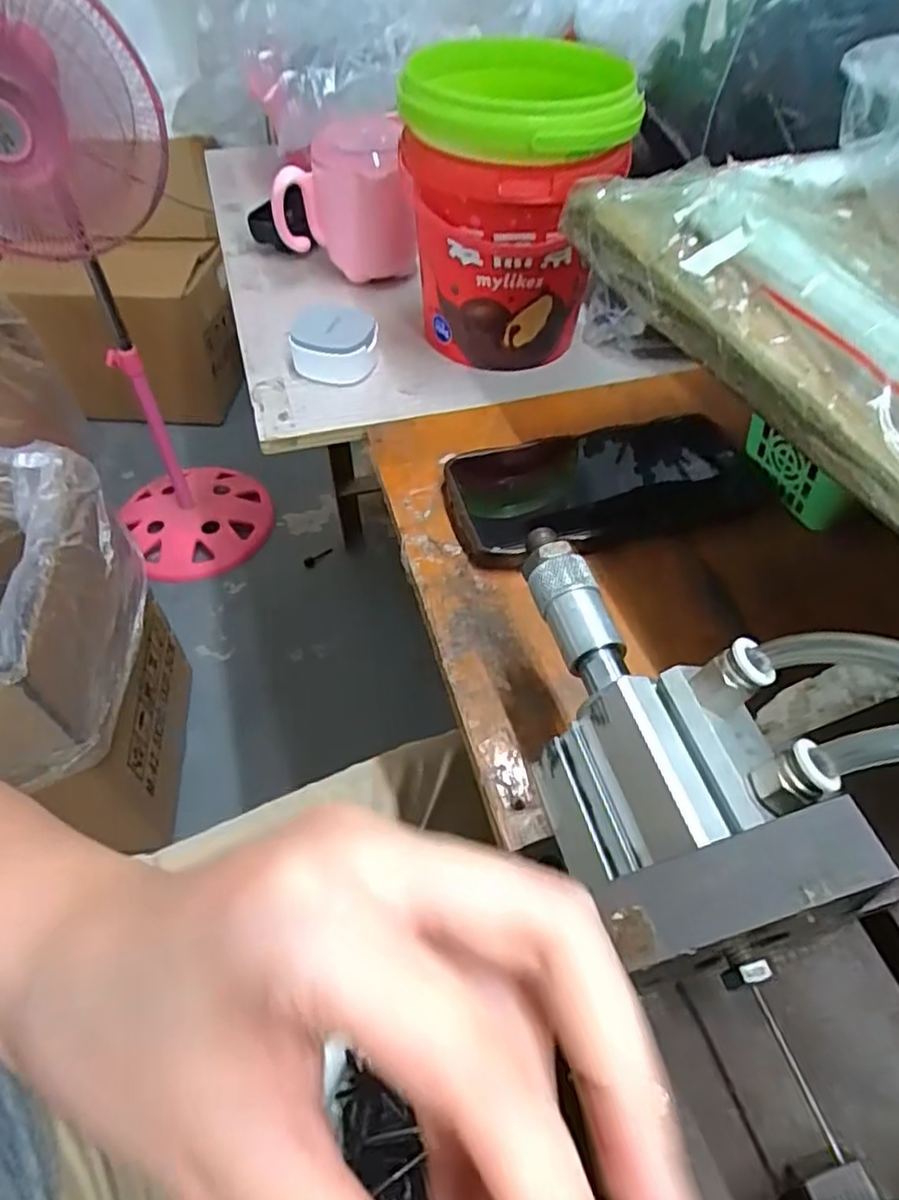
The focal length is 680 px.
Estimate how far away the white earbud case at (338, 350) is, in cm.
45.6
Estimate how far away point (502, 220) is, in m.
0.365
